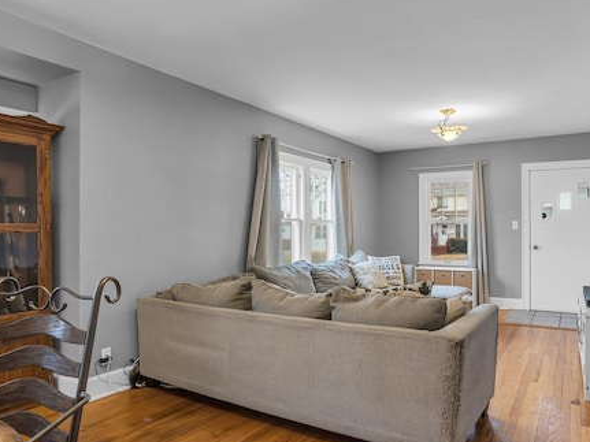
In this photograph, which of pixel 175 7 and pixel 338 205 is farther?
pixel 338 205

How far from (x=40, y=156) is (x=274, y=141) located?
2.15m

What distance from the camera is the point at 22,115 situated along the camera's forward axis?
334 centimetres

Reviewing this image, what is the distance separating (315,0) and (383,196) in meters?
4.95

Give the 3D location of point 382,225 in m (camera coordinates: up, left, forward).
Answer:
(-0.07, -1.45, 7.18)

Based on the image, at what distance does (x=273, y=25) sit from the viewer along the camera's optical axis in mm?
2792

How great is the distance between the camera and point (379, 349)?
2192 millimetres

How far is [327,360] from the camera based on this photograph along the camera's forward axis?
2.37 m

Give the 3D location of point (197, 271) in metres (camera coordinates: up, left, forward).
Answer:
(-0.44, 0.82, 3.92)

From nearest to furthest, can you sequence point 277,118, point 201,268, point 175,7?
point 175,7 < point 201,268 < point 277,118

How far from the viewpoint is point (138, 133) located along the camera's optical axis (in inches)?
139

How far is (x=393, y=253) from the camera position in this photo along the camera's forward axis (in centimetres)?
706

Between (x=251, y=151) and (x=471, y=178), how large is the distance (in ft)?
11.7

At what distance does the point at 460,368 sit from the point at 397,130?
4054mm

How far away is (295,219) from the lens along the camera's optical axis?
17.5 ft

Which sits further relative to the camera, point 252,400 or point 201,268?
point 201,268

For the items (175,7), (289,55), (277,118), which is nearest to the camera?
(175,7)

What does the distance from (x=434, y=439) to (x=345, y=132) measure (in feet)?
14.1

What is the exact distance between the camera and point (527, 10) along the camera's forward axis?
97.5 inches

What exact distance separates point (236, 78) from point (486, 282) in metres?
4.35

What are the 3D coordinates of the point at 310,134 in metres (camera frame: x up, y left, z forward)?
(1.06, -0.20, 5.52)

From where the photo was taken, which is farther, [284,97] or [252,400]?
[284,97]

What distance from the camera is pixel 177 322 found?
3123 mm
